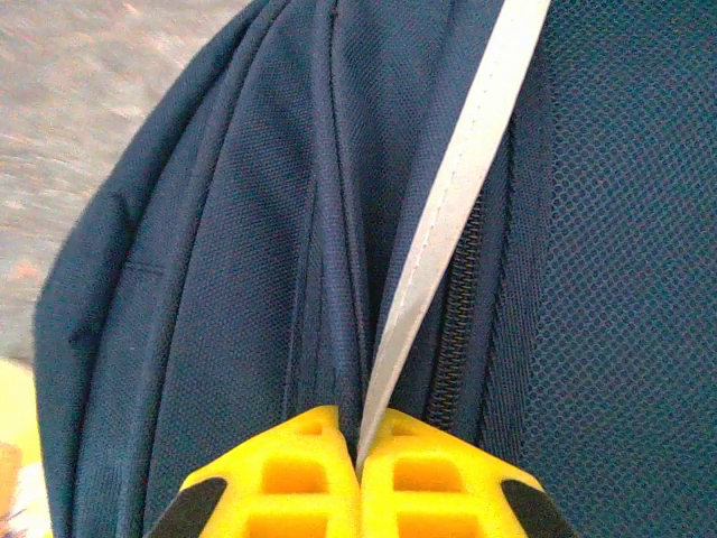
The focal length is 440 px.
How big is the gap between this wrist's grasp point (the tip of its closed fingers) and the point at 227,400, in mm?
40

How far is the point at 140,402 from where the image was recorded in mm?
114

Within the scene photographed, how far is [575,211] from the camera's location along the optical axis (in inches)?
4.42

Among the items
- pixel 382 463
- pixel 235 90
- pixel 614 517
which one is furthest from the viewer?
pixel 235 90

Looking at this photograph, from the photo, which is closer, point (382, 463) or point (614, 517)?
point (382, 463)

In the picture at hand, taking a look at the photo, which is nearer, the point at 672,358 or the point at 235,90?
the point at 672,358

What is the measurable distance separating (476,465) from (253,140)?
0.098 m

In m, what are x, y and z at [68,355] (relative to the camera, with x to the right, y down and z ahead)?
(-0.091, 0.028, 0.134)

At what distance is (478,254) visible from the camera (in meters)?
0.109

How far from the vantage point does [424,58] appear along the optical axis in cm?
12.0

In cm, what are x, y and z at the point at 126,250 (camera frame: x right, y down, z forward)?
(-7.6, -0.5, 14.0)

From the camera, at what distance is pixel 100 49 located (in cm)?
31.2

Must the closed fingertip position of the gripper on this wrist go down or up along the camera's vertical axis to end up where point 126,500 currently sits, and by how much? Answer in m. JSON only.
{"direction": "down", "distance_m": 0.024}

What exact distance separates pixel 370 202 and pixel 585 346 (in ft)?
0.211

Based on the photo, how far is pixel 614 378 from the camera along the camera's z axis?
107 millimetres

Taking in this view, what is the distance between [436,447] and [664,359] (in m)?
0.071

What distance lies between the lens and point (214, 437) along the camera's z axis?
113 millimetres

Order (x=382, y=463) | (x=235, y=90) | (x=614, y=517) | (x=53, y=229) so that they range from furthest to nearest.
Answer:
(x=53, y=229), (x=235, y=90), (x=614, y=517), (x=382, y=463)

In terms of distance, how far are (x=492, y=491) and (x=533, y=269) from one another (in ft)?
0.209

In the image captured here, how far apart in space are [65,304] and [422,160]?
0.120 meters

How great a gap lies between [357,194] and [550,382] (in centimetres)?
6.6

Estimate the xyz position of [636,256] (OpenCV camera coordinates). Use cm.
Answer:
(6.9, -0.2, 11.0)

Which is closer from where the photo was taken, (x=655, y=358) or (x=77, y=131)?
(x=655, y=358)

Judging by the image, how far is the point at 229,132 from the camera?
0.121 metres

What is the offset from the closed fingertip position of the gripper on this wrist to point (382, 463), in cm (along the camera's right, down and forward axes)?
(0.3, -0.4, -2.6)

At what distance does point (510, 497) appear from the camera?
0.059 m

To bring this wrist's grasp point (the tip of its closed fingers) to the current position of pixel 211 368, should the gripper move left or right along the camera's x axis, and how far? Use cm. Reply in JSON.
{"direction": "left", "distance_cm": 4.0}
